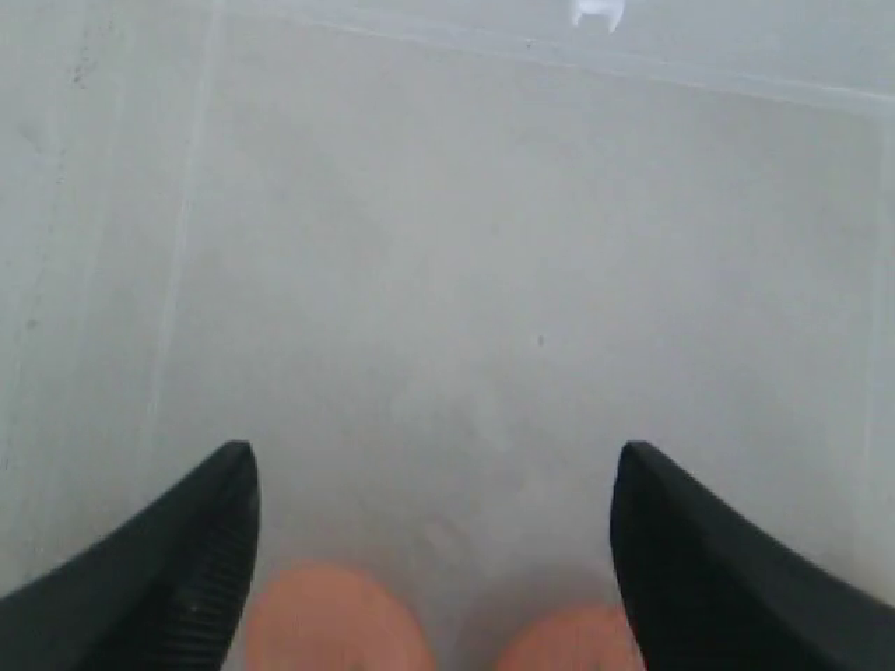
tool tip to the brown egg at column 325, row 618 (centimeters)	7
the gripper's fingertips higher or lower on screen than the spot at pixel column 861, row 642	higher
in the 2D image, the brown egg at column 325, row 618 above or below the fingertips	below
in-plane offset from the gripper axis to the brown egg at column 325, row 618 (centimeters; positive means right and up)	(-3, -6)
